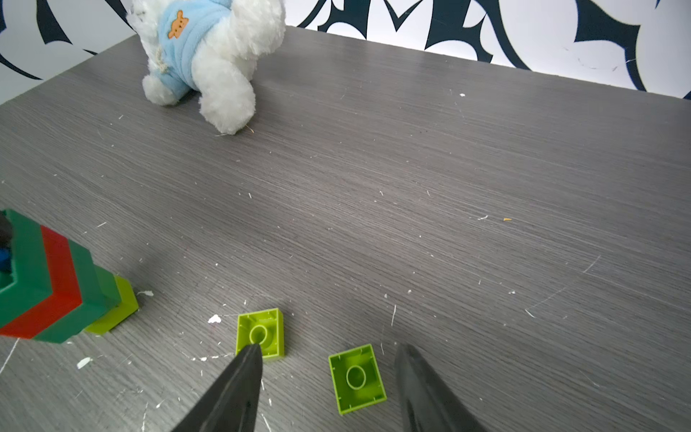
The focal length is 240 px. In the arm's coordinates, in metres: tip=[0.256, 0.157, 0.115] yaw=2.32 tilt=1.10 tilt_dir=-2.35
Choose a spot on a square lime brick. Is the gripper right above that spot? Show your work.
Square lime brick: pixel (358, 386)
Going straight down, the gripper lands at: (345, 379)
Gap right in the image ≈ 0.009 m
Gap up in the image ≈ -0.003 m
Image right, in the arm's axes = (cos(yaw), sin(yaw)) = (cos(2.32), sin(2.32)) = (-0.681, 0.732)
Image up, in the arm's axes = (-sin(yaw), cos(yaw)) = (-0.732, -0.681)
Move = gap right · image right + gap up · image up = 0.009 · (-0.681, 0.732) + (-0.003) · (-0.732, -0.681) = (-0.004, 0.009) m
New position = tip + move = (0.256, 0.157) + (-0.004, 0.009) = (0.252, 0.166) m
Distance to move = √((-0.004)² + 0.009²) = 0.010 m
Lined up (within 0.02 m)? 0.010 < 0.02, so yes
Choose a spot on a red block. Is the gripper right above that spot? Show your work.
Red block: pixel (63, 300)
Going straight down, the gripper lands at: (345, 379)
Gap right in the image ≈ -0.174 m
Gap up in the image ≈ 0.035 m
Image right, in the arm's axes = (cos(yaw), sin(yaw)) = (cos(2.32), sin(2.32)) = (-0.681, 0.732)
Image up, in the arm's axes = (-sin(yaw), cos(yaw)) = (-0.732, -0.681)
Move = gap right · image right + gap up · image up = -0.174 · (-0.681, 0.732) + 0.035 · (-0.732, -0.681) = (0.093, -0.151) m
New position = tip + move = (0.256, 0.157) + (0.093, -0.151) = (0.349, 0.006) m
Distance to move = √(0.093² + (-0.151)²) = 0.177 m
Lined up (within 0.02 m)? 0.177 ≥ 0.02, so no
